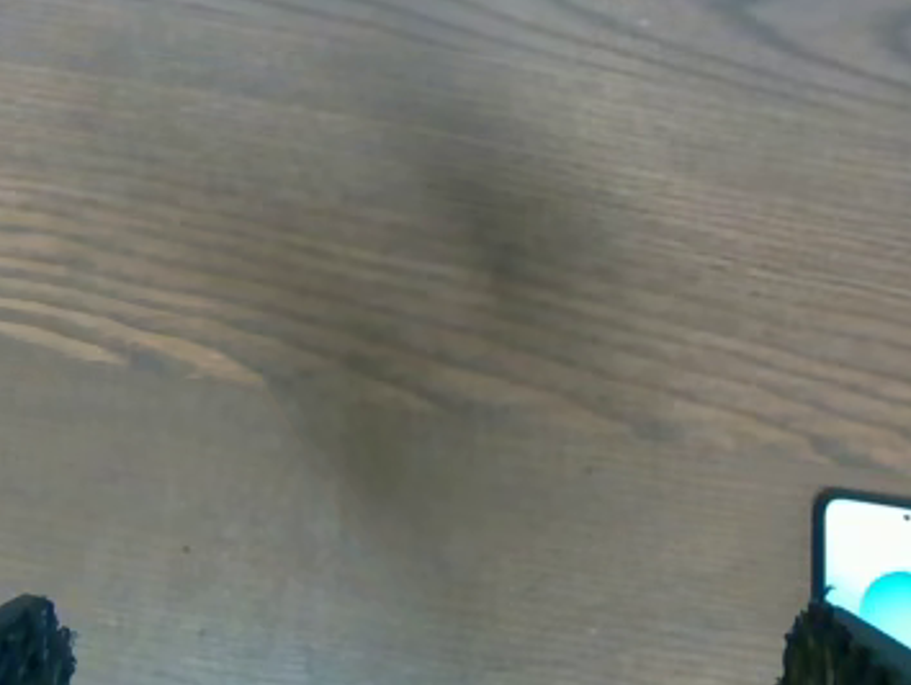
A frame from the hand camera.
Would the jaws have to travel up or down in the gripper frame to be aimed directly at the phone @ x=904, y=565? Move the gripper down.
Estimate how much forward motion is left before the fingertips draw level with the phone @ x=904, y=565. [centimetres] About 20.3 cm, forward only.
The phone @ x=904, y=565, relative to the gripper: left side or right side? Should be right.
